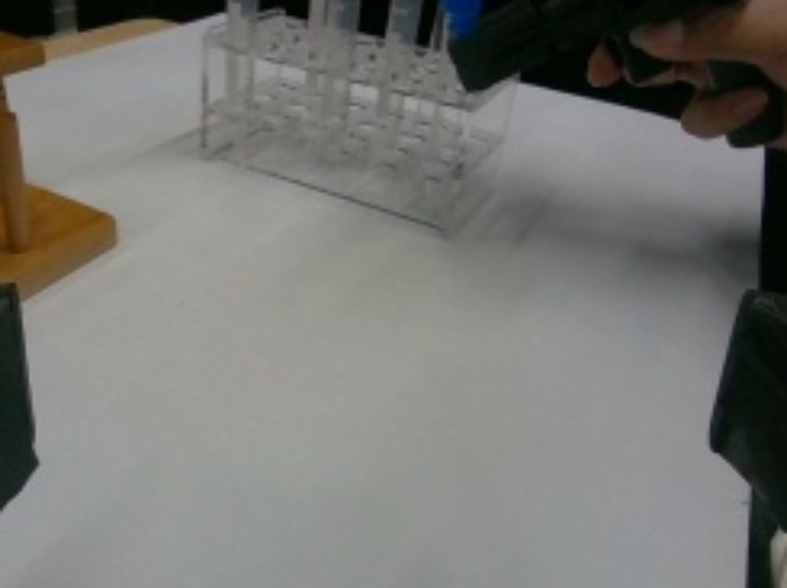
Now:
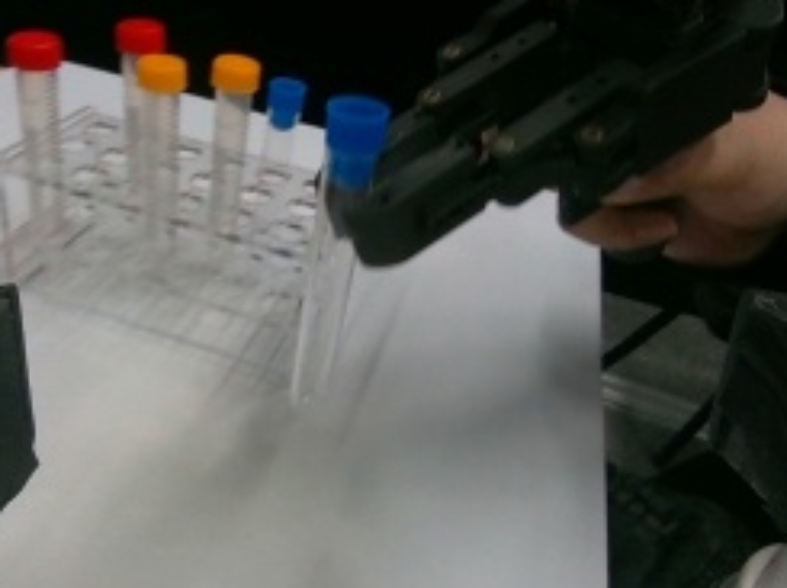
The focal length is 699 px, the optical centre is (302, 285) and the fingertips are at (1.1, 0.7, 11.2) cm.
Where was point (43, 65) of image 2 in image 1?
out of view
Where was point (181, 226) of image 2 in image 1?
[355, 101]
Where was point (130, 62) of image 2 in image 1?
out of view
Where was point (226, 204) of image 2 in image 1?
[396, 80]
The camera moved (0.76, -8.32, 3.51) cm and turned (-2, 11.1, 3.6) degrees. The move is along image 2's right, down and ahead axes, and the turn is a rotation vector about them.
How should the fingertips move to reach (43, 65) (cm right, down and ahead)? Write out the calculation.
Same point in image 1: out of view, so can't triangulate
Depth ≈ 28.9 cm
Right of the camera = (x - centre x) · depth / focal length = (43 - 302) · 28.9 / 699 = -10.7 cm
Down from the camera = (y - centre y) · depth / focal length = (65 - 285) · 28.9 / 699 = -9.1 cm
From the fingertips = (right, down, depth) - fingertips = (-10.7, -9.1, 28.9) - (1.1, 0.7, 11.2) = (-11.8, -9.8, 17.7) cm
Is that point where the fingertips would close? no
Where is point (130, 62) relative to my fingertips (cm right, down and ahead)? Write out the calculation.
Same point in image 1: out of view, so can't triangulate
Depth ≈ 32.6 cm
Right of the camera = (x - centre x) · depth / focal length = (130 - 302) · 32.6 / 699 = -8.0 cm
Down from the camera = (y - centre y) · depth / focal length = (62 - 285) · 32.6 / 699 = -10.4 cm
From the fingertips = (right, down, depth) - fingertips = (-8.0, -10.4, 32.6) - (1.1, 0.7, 11.2) = (-9.1, -11.1, 21.4) cm
Is that point where the fingertips would close? no
